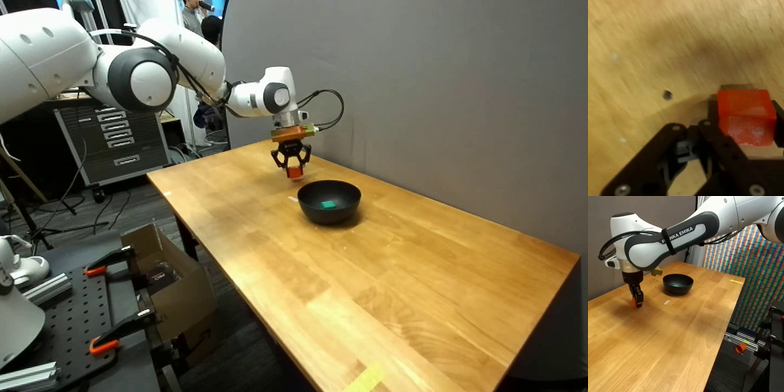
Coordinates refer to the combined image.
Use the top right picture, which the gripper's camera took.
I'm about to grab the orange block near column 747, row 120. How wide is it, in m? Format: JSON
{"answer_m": 0.040}
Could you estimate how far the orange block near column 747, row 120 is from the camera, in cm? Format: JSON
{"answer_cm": 14.0}
